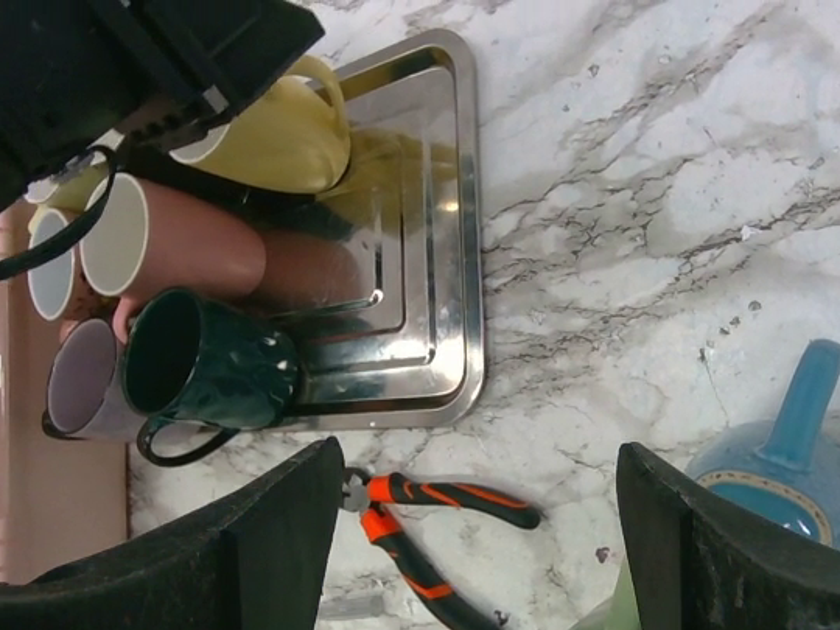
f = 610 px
To get to the metal tray at column 392, row 341, must the blue mug move right or left in the picture?
=> Left.
Looking at the frame, which way is the metal tray at column 392, row 341 from the blue mug, up or down?
=> Up.
To reach the metal tray at column 392, row 341, which is stationary, would the blue mug move closer to the camera or farther from the camera?
=> Farther.
